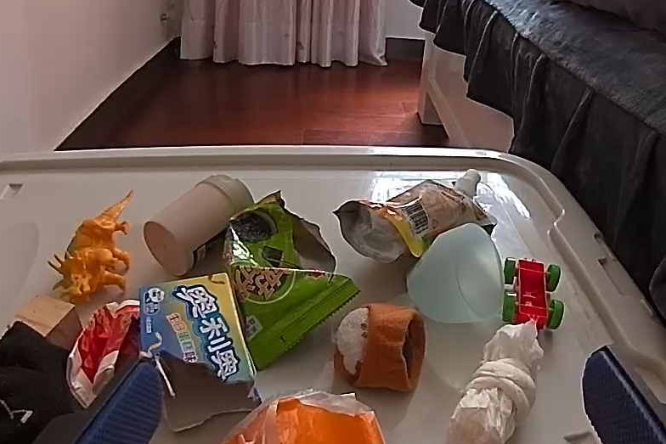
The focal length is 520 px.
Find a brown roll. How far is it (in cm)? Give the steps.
Pixel: (380, 346)
Opposite edges: (375, 389), (383, 303)
Size in pixels = sqrt((383 - 375)^2 + (389 - 303)^2) = 86 px
Real size ≈ 4.9 cm
Distance = focal length * real size / size in pixels = 520 * 4.9 / 86 = 29.6 cm
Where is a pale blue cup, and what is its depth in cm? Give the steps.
Pixel: (457, 274)
Opposite edges: (455, 228), (455, 324)
Size in pixels = 324 - 228 = 96 px
Real size ≈ 6.1 cm
Distance = focal length * real size / size in pixels = 520 * 6.1 / 96 = 33.0 cm
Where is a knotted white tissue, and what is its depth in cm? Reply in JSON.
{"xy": [494, 390], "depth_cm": 24.9}
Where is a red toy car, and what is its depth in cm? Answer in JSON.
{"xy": [530, 292], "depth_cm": 34.2}
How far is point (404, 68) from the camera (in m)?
2.040
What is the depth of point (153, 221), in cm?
33.8
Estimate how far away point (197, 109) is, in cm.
156.3
